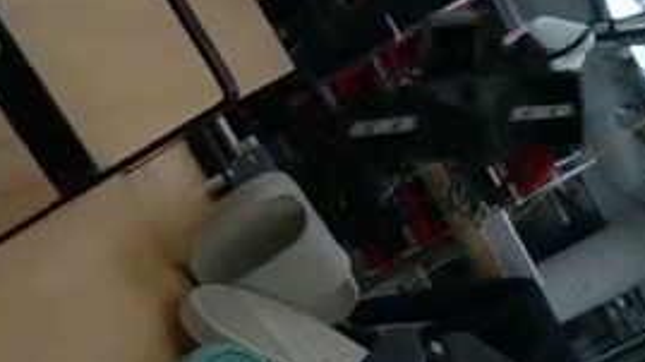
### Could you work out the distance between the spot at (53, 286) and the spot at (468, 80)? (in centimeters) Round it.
33

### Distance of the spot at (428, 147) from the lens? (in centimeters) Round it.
59

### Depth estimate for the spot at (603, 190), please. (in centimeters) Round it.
474

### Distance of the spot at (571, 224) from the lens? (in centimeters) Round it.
475

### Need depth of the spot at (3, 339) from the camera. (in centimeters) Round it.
36

